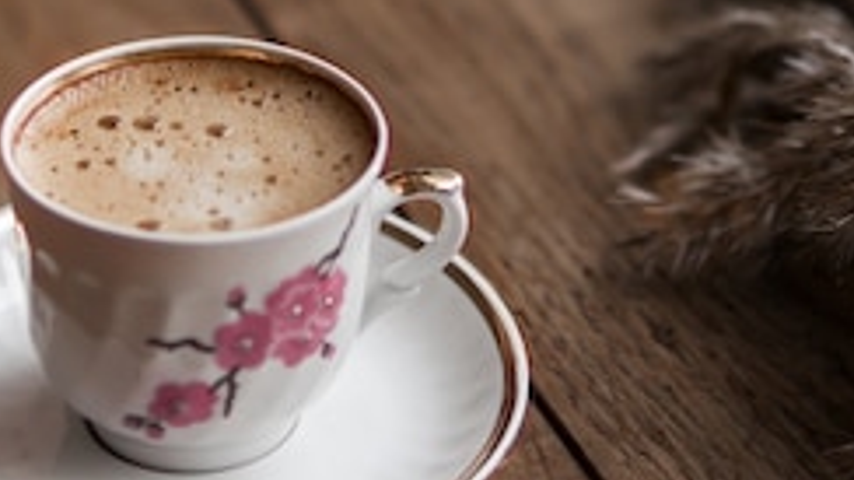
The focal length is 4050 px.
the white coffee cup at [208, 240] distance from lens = 833mm
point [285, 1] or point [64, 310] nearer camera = point [64, 310]
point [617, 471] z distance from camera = 887mm
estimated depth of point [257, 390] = 852mm
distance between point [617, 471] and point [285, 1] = 200mm
